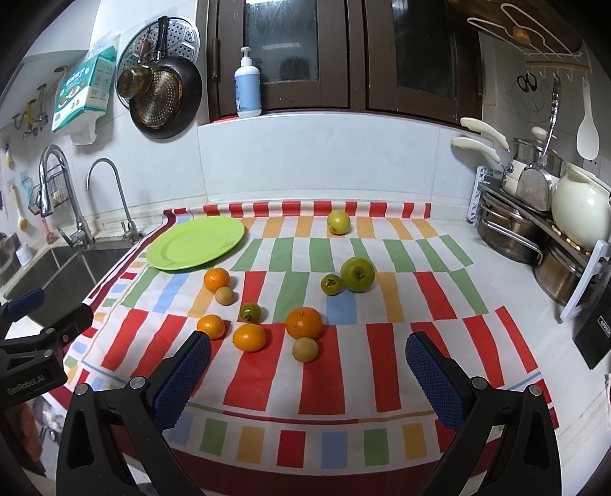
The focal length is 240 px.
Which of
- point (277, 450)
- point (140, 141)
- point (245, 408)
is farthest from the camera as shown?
point (140, 141)

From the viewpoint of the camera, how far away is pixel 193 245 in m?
0.46

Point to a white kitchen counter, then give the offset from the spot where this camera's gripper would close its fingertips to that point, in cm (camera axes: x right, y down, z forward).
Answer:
(508, 305), offset (33.5, 3.7, 15.8)

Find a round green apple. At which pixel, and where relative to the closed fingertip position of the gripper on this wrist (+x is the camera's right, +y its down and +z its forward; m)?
(358, 274), offset (0.066, -0.021, 0.189)

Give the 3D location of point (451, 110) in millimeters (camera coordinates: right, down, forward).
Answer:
(390, -419, 458)

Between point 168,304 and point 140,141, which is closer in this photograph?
point 168,304

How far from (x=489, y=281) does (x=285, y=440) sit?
41.9cm

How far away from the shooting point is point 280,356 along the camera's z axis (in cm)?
24.8

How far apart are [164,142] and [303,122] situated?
0.37 meters

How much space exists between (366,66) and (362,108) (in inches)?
4.86

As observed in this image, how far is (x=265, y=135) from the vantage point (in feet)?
1.58

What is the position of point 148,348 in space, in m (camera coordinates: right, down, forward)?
(-0.213, 0.113, 0.243)

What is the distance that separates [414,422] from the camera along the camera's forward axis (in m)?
0.17

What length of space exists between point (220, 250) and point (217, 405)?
0.29 metres

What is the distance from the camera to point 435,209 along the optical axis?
0.54 meters

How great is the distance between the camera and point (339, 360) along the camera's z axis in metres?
0.24

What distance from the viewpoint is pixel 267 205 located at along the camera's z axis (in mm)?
553

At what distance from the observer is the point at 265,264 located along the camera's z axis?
0.40m

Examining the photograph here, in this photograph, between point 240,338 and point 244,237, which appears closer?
point 240,338

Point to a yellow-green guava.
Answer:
(338,222)
